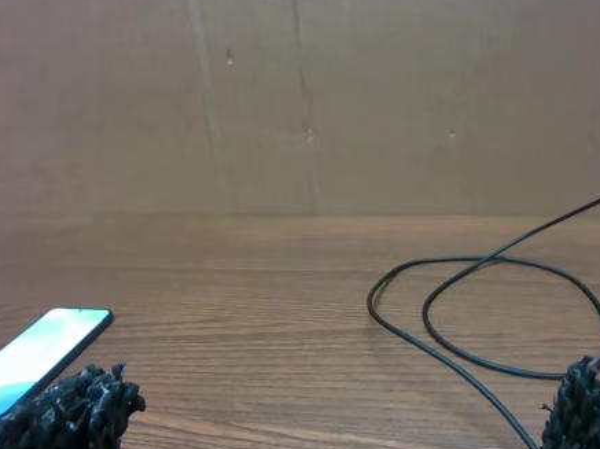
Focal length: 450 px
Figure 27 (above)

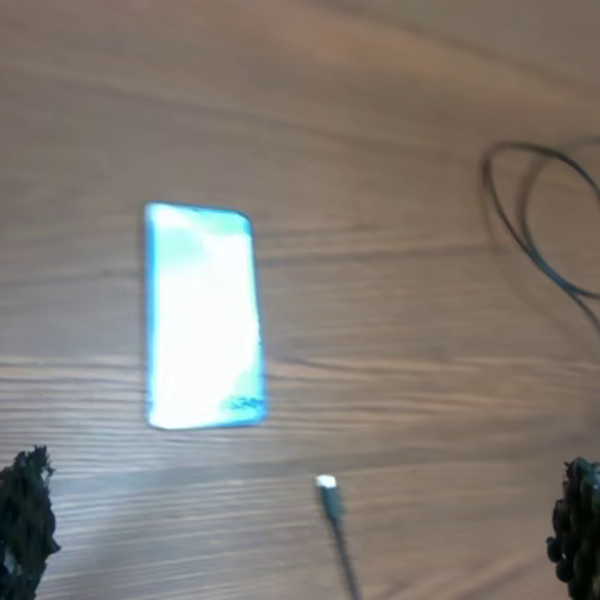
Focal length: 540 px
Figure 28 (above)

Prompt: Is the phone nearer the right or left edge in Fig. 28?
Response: left

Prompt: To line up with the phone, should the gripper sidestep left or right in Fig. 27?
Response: left

